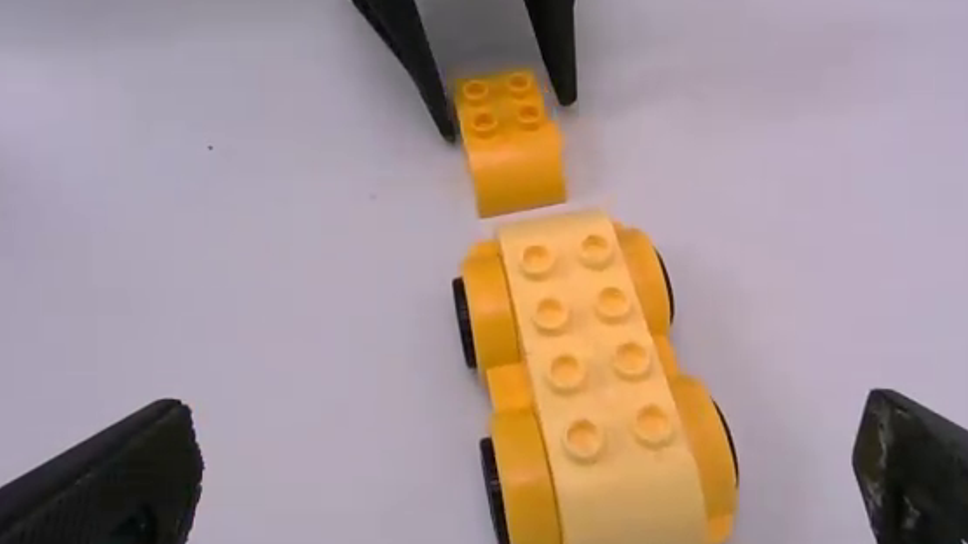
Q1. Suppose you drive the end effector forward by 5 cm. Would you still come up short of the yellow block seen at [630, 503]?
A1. no

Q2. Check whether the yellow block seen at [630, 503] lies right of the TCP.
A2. yes

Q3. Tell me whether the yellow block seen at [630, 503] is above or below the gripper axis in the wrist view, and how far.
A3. Move 5 cm down.

